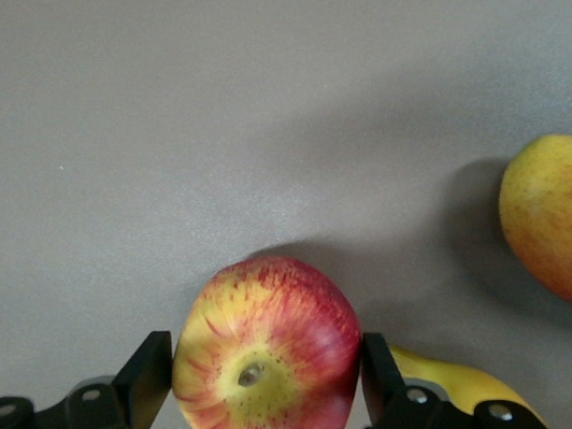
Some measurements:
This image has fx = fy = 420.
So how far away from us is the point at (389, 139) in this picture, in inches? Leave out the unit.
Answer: 7.3
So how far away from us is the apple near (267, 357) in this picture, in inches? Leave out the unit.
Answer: 5.4
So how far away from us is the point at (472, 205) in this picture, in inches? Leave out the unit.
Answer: 7.2
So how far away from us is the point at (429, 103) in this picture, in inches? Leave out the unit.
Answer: 7.2
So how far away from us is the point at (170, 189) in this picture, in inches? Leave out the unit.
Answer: 8.0
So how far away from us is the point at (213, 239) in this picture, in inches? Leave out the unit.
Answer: 7.9
